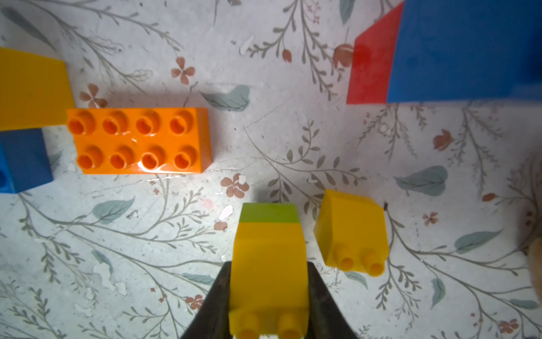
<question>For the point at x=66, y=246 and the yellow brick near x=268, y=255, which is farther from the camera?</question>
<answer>the point at x=66, y=246</answer>
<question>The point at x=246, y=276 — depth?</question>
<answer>approx. 7.8 centimetres</answer>
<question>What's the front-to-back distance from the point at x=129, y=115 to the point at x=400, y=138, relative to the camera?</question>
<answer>approx. 2.2 centimetres</answer>
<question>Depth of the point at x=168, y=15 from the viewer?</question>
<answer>approx. 9.8 centimetres</answer>
